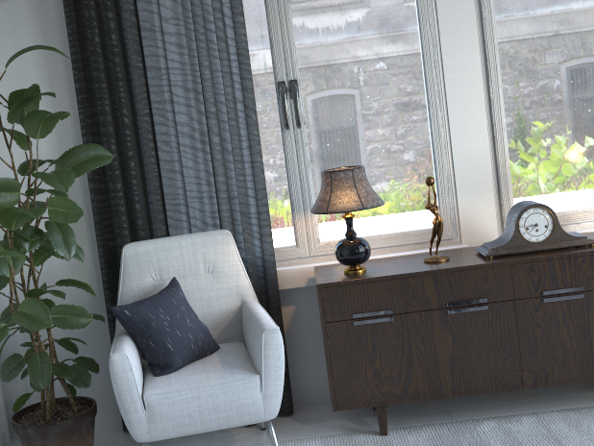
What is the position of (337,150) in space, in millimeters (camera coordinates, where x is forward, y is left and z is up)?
(3551, -169, 302)

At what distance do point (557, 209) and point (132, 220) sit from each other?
1759 millimetres

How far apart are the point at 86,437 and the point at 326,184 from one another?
50.3 inches

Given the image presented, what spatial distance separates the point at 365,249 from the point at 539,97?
1.02 metres

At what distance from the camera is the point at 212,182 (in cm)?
340

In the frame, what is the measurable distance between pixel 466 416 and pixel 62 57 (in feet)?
7.10

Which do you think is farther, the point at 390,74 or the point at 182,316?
the point at 390,74

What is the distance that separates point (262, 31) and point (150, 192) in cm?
81

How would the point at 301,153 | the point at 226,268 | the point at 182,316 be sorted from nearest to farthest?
1. the point at 182,316
2. the point at 226,268
3. the point at 301,153

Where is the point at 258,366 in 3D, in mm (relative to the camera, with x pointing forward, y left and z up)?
(2884, 133, -487)

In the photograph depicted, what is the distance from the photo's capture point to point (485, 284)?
3.10 meters

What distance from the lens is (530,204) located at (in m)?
3.17

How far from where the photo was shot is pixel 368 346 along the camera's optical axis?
312cm

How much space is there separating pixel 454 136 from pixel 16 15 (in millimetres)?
1865

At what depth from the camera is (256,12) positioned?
348 cm

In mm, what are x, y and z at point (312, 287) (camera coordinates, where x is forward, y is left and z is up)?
(3598, -66, -273)

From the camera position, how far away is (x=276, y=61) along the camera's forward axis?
348 centimetres

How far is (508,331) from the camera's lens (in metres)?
3.12

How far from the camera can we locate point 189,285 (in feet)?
10.8

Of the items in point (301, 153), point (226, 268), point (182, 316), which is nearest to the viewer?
point (182, 316)

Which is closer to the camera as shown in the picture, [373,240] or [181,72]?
[181,72]

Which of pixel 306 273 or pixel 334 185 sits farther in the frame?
pixel 306 273

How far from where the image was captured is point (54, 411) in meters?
3.16
